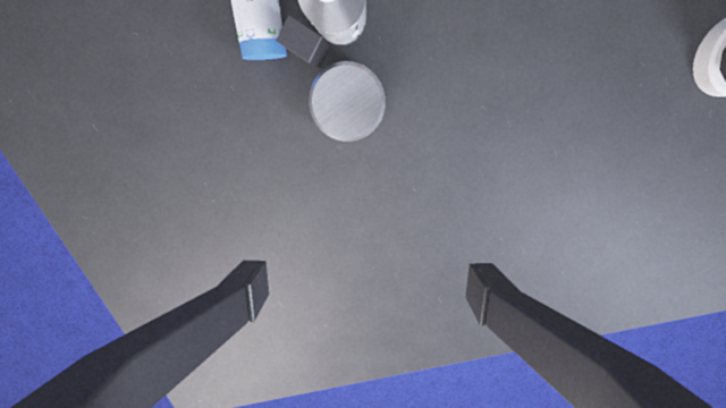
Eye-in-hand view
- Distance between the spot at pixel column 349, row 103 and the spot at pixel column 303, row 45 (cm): 8
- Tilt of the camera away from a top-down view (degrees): 20
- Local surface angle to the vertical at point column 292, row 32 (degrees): 90
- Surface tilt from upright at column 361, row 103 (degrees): 90
